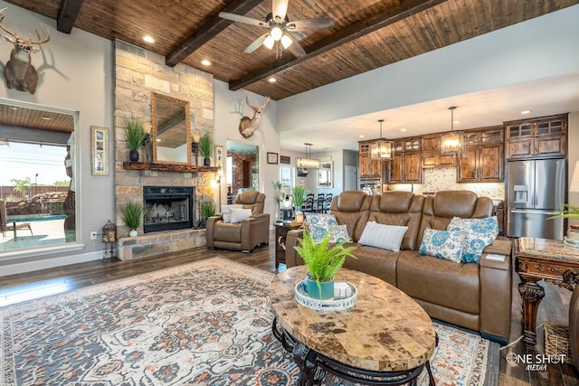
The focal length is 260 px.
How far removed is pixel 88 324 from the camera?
7.36ft

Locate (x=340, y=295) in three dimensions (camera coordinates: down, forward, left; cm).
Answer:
(64, 160, -32)

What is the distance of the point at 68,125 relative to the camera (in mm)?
4129

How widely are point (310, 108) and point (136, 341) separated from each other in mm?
5694

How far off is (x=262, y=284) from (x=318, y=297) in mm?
1768

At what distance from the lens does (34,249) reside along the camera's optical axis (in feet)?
12.3

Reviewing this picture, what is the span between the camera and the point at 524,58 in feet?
11.8

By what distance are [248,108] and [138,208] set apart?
353 centimetres

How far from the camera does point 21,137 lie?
3.81 metres

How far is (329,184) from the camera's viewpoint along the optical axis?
36.5 ft

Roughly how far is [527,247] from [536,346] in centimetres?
73

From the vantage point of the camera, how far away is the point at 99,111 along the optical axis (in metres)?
4.29

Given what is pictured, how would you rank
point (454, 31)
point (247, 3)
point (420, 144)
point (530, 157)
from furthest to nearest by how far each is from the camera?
1. point (420, 144)
2. point (530, 157)
3. point (454, 31)
4. point (247, 3)

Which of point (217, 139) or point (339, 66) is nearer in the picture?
point (339, 66)

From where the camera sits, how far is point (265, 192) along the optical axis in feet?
22.7

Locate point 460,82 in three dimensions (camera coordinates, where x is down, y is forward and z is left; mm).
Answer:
(-1768, 4117, -2732)

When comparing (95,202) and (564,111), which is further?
(564,111)

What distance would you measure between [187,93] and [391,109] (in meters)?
4.10

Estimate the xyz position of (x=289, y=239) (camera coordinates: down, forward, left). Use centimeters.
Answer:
(60, 334, 1)

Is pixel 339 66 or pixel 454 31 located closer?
pixel 454 31

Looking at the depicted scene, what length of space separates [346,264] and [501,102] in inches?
170

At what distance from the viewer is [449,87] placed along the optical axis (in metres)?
4.21

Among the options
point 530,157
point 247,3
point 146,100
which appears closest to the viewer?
point 247,3
